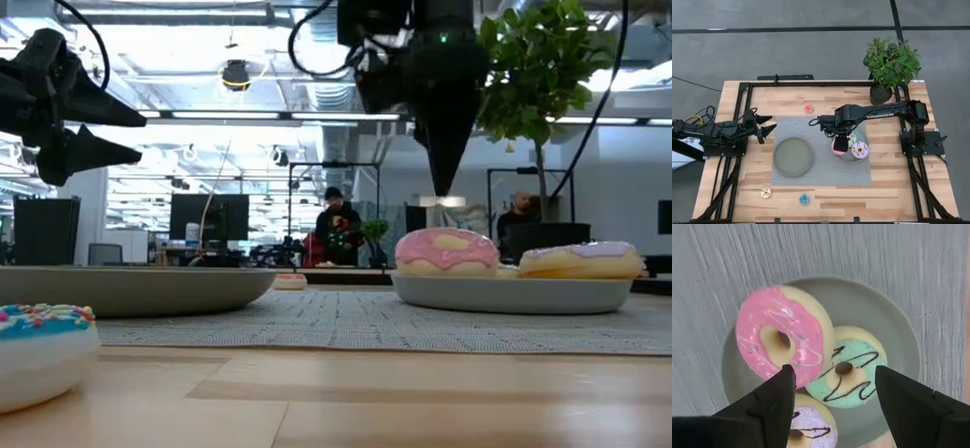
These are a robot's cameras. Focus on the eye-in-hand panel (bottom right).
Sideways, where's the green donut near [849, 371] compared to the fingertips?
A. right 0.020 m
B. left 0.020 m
A. right 0.020 m
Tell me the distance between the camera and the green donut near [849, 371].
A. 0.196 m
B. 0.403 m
A. 0.196 m
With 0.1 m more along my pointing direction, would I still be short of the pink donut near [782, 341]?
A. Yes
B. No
B. No
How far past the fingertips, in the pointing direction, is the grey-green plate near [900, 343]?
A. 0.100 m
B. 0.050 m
A. 0.100 m
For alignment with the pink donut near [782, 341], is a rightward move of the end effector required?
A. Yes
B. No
B. No
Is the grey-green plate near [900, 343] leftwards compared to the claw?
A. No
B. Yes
A. No
